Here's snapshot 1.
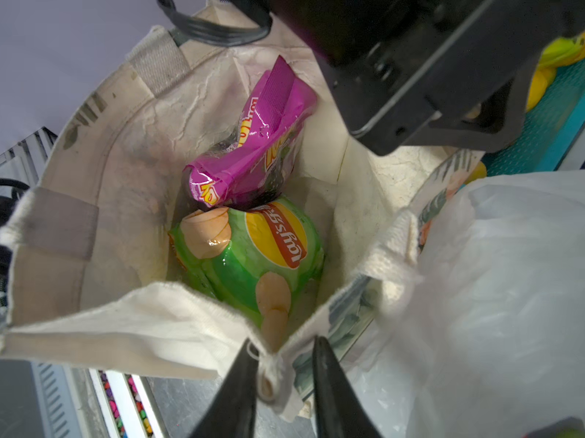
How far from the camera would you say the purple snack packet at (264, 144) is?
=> 21.1 centimetres
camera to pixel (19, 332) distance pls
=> 10.1 centimetres
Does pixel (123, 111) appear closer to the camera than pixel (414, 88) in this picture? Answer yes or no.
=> no
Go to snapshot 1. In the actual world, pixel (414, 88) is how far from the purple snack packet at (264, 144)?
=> 16.1 centimetres
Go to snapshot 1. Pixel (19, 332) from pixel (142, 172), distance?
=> 14.3 centimetres
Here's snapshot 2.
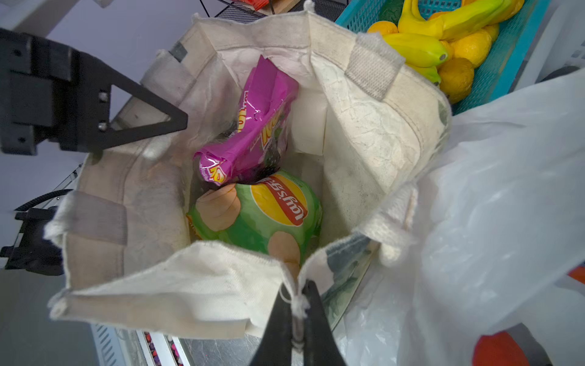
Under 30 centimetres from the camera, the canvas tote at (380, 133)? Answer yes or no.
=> yes
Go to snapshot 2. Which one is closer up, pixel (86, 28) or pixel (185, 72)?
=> pixel (185, 72)
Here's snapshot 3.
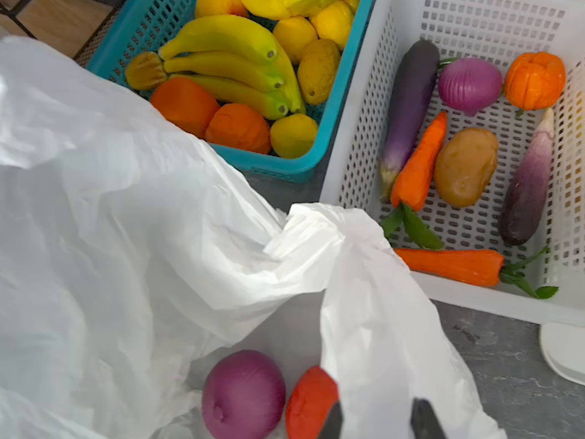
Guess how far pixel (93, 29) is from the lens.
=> 59.4 centimetres
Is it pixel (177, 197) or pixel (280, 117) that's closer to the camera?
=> pixel (177, 197)
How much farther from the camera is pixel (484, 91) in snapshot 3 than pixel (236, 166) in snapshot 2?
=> 18.4 centimetres
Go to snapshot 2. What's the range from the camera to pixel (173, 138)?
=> 21.5 centimetres
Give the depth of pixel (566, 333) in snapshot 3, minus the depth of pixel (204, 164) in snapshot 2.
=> 13.4 centimetres
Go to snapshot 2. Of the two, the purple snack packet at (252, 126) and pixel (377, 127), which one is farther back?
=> the purple snack packet at (252, 126)
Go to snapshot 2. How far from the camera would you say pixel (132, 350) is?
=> 33.7 centimetres
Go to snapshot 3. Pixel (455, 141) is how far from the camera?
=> 38.0 centimetres
